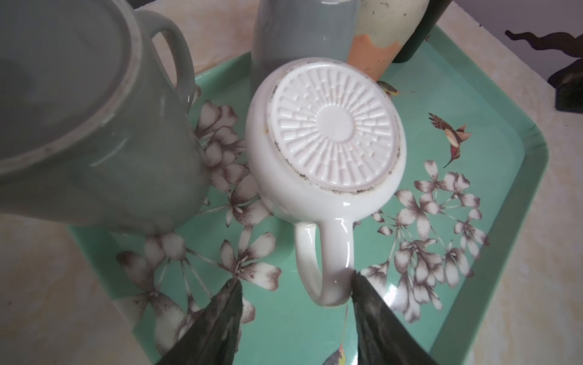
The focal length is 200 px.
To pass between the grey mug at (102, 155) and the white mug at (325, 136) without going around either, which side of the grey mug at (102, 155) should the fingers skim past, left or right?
right

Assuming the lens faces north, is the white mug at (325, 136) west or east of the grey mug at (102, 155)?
east

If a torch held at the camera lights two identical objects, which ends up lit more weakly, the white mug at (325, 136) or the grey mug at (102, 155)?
the white mug

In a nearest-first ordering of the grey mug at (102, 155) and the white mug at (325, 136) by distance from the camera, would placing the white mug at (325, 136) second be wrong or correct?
correct

